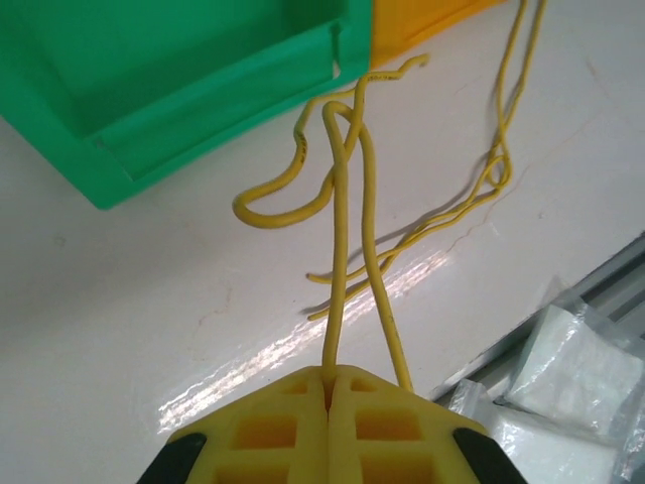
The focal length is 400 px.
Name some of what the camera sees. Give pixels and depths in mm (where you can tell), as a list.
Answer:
- green bin (212, 106): 139 mm
- yellow cable (337, 242)

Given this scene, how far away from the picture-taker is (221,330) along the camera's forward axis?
185 mm

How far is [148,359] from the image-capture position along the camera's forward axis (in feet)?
0.578

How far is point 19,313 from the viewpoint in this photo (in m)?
0.159

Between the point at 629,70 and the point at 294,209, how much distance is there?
0.245 m

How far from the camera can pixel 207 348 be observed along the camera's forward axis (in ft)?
0.603

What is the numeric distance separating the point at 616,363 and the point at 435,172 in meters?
0.184

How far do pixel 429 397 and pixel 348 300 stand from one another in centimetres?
7.9

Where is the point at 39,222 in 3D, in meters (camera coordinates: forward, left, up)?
(0.160, 0.115, 0.008)

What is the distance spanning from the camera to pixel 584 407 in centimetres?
25.5

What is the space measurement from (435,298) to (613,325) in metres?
0.143

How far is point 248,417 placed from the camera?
69 mm

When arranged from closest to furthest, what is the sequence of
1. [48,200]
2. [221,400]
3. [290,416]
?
[290,416]
[48,200]
[221,400]

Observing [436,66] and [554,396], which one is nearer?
[436,66]

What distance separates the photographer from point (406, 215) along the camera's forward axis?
0.213m

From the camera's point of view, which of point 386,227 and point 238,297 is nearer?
point 238,297

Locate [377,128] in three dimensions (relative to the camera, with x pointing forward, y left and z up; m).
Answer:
(0.204, -0.028, 0.058)

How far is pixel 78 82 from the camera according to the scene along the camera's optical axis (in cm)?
15.8
